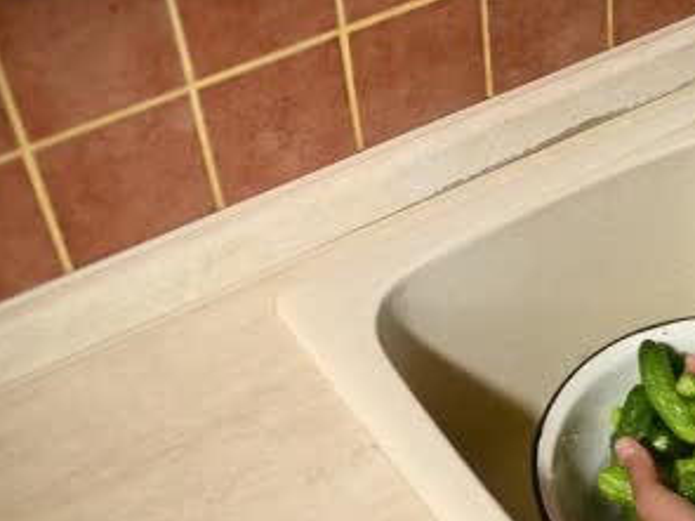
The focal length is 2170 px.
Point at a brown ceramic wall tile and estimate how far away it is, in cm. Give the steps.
Location: (85, 43)
Opposite edges: (10, 78), (163, 8)
Size in pixels = sqrt((163 - 10)^2 + (78 - 8)^2) = 168 px
Real size ≈ 12.1 cm
Distance from the camera = focal length * real size / size in pixels = 2170 * 12.1 / 168 = 156.3 cm
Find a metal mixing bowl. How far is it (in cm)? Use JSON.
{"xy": [590, 453], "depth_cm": 178.6}
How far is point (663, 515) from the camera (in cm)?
166.0
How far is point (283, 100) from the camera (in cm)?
168.2
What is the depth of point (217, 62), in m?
1.63
